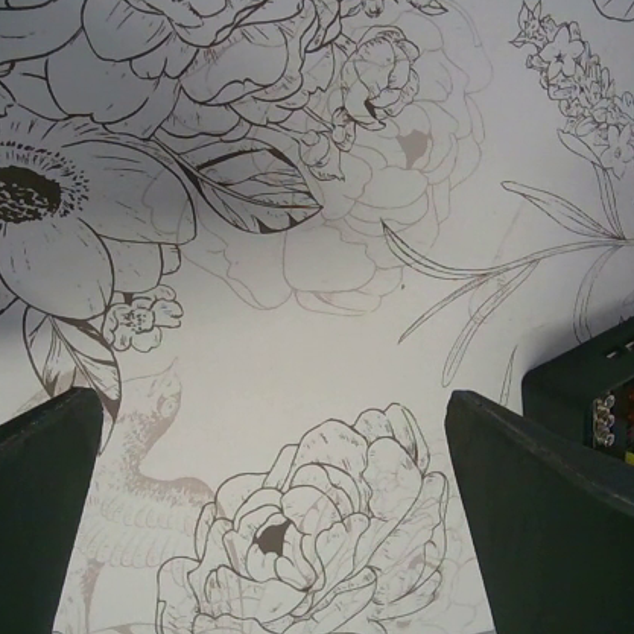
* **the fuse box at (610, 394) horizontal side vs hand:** Right.
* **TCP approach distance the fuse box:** 2 in.
